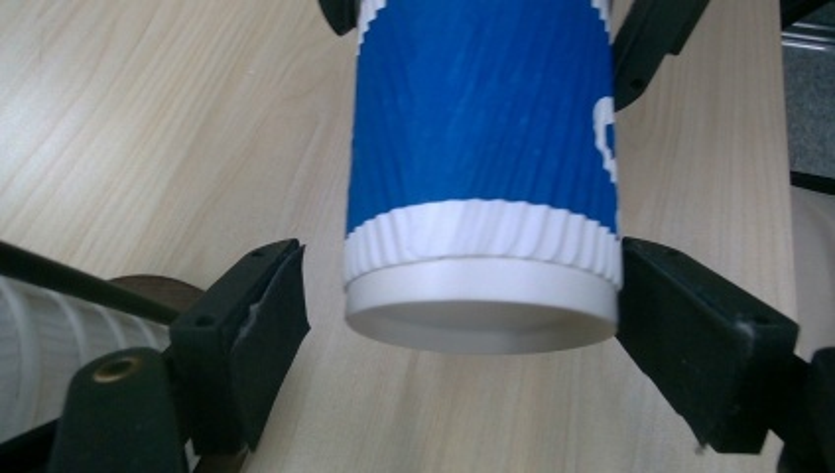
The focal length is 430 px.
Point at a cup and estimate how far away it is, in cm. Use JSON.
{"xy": [483, 241], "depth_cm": 7.2}
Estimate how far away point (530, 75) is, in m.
0.081
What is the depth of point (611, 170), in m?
0.086
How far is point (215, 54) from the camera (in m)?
0.244
